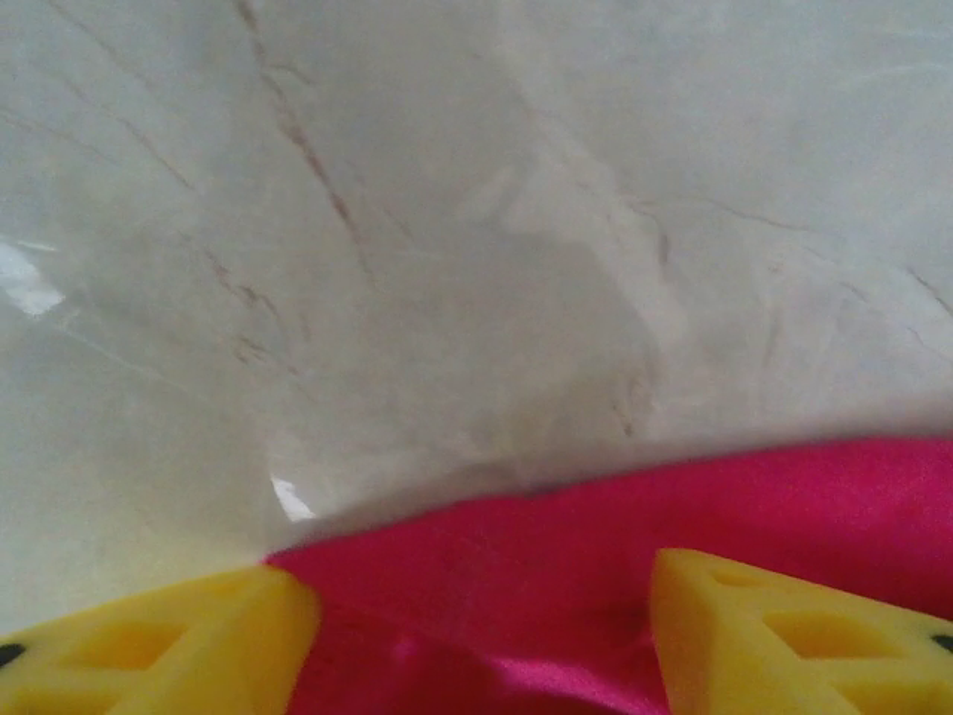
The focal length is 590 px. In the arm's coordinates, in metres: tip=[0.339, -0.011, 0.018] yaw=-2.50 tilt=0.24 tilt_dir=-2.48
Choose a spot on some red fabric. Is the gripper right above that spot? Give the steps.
Red fabric: pixel (492, 604)
Spot straight below the gripper: (472, 580)
Error right in the image ≈ 0.002 m
Error up in the image ≈ 0.002 m
Image right, in the arm's axes = (cos(yaw), sin(yaw)) = (cos(-2.50), sin(-2.50)) = (-0.801, -0.598)
Image up, in the arm's axes = (-sin(yaw), cos(yaw)) = (0.598, -0.801)
Move = error right × image right + error up × image up = 0.002 × (-0.801, -0.598) + 0.002 × (0.598, -0.801) = (0.000, -0.003) m
Goal = tip + move = (0.339, -0.011) + (0.000, -0.003) = (0.339, -0.014) m
Distance to move = √(0.000² + (-0.003)²) = 0.003 m
Lined up (within 0.02 m)? 0.003 < 0.02, so yes
